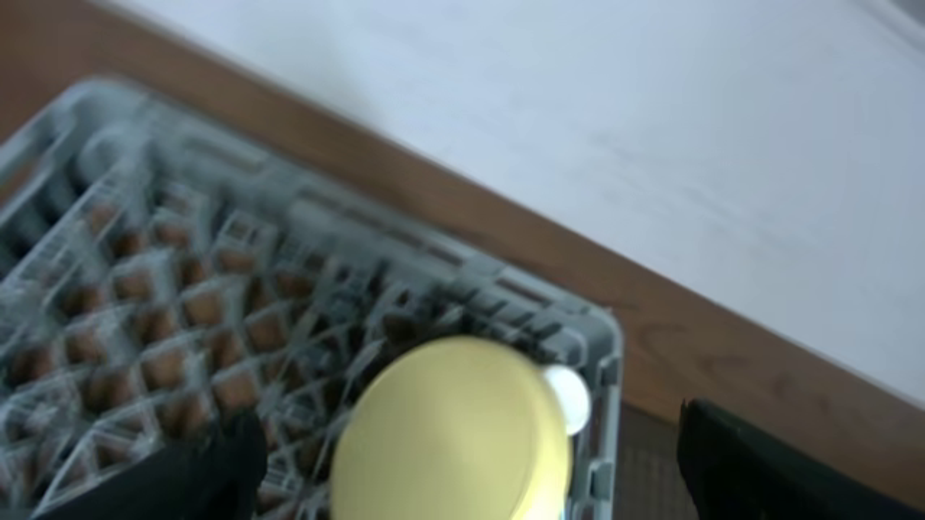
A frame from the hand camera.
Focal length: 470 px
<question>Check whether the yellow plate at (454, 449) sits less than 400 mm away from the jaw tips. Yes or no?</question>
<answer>Yes.</answer>
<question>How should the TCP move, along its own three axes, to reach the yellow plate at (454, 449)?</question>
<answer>Left by 8 mm, then down by 177 mm, then forward by 153 mm.</answer>
